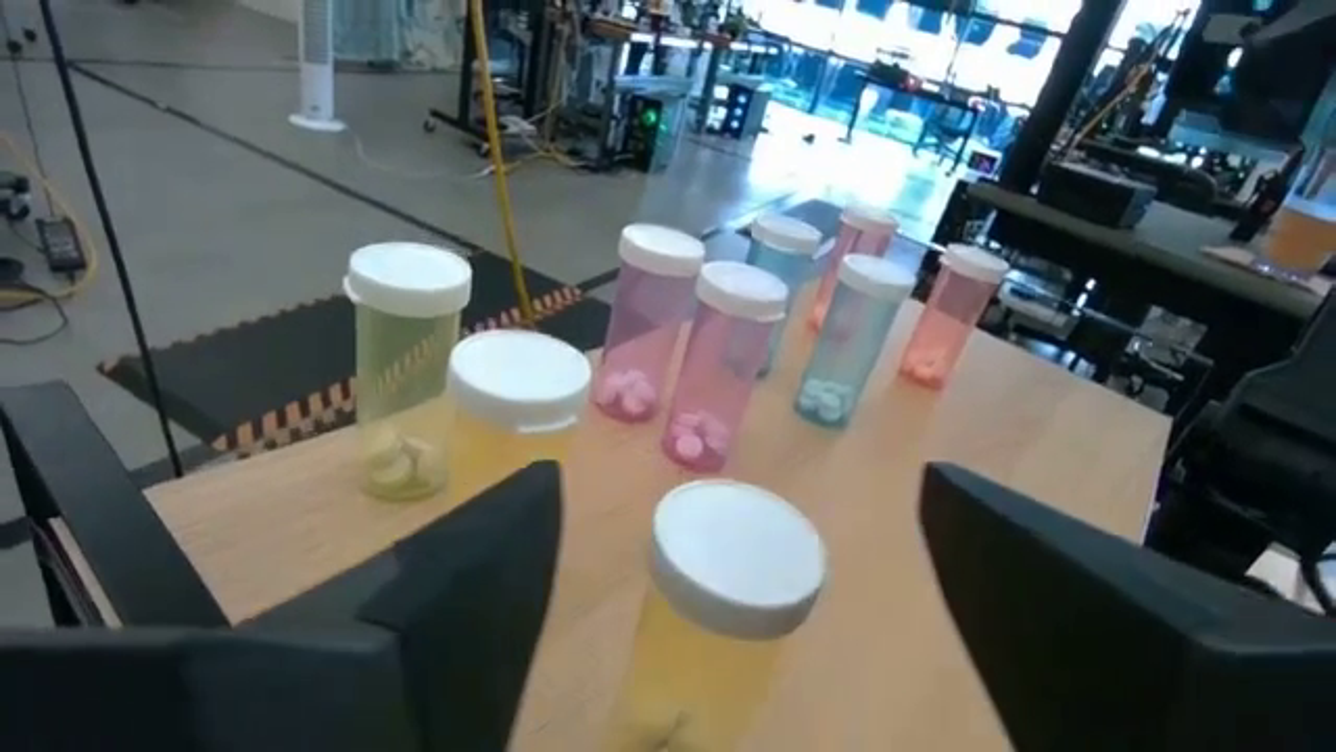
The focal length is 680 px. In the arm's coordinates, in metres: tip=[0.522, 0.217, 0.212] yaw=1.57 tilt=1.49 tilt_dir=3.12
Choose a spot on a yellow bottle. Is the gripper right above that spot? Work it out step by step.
Yellow bottle: at (727, 606)
Spot straight below the gripper: (736, 501)
Offset right in the image ≈ -0.002 m
Offset up in the image ≈ -0.022 m
Image right, in the arm's axes = (cos(yaw), sin(yaw)) = (cos(1.57), sin(1.57)) = (0.001, 1.000)
Image up, in the arm's axes = (-sin(yaw), cos(yaw)) = (-1.000, 0.001)
Move = offset right × image right + offset up × image up = -0.002 × (0.001, 1.000) + (-0.022) × (-1.000, 0.001) = (0.022, -0.002) m
Goal = tip + move = (0.522, 0.217) + (0.022, -0.002) = (0.544, 0.215) m
Length of the move = √(0.022² + (-0.002)²) = 0.022 m
Lined up (within 0.02 m)? 0.022 ≥ 0.02, so no
